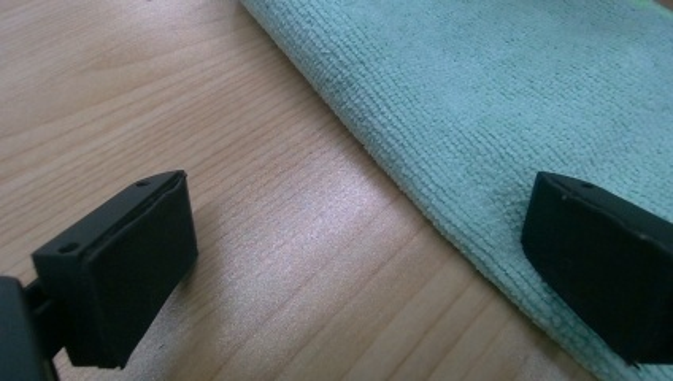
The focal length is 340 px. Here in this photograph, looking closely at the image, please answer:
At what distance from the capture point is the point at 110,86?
0.384ft

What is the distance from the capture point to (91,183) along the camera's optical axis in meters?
0.102

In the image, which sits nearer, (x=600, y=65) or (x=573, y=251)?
(x=573, y=251)

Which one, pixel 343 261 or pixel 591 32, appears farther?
pixel 591 32

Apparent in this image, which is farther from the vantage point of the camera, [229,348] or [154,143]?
[154,143]

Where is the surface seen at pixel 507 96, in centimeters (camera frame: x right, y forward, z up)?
(5.4, 10.6, 2.9)

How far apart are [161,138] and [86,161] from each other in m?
0.023

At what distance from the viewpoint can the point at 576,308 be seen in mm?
72

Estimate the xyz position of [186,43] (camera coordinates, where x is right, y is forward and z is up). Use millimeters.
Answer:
(-55, 126, 54)

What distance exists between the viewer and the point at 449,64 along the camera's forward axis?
110 millimetres

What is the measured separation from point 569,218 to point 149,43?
0.142 m

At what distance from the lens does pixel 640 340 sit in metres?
0.061

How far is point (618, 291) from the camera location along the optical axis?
0.208ft

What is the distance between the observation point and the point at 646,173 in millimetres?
98

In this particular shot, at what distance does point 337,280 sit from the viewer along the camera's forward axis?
0.305ft

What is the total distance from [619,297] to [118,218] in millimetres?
93

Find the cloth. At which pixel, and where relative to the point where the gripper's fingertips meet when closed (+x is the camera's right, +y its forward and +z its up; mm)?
(508,96), offset (44, -6, 36)

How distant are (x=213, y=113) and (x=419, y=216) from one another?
0.074 metres
